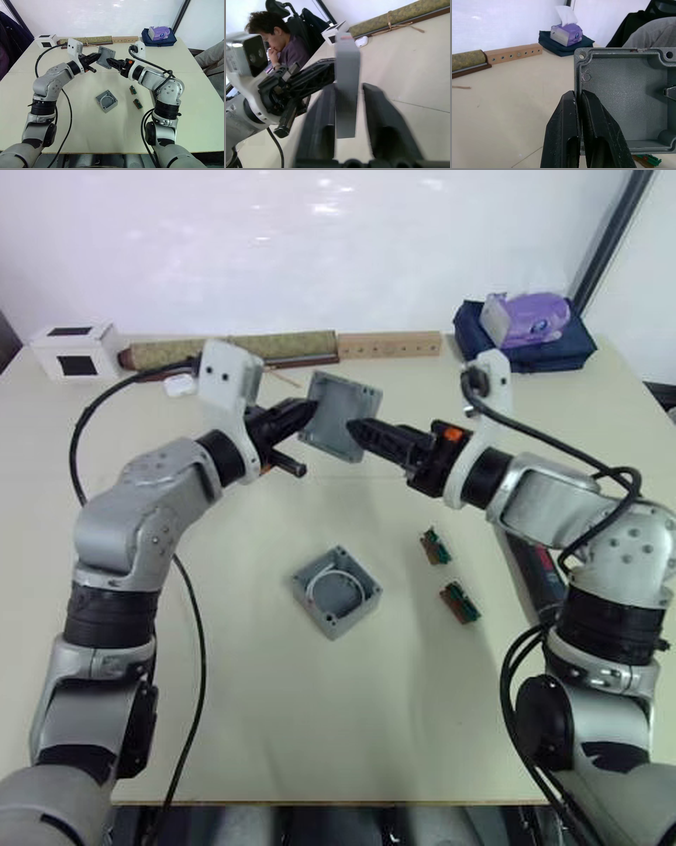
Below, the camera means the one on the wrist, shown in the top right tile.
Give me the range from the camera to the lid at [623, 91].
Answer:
Close to 10.9 centimetres.
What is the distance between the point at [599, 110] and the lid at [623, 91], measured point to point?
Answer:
Just about 5.0 centimetres.
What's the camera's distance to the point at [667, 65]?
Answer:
Estimated at 9.7 centimetres.
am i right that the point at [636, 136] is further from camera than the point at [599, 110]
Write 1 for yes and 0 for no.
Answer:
1
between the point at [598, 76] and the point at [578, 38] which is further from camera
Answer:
My answer is the point at [578, 38].
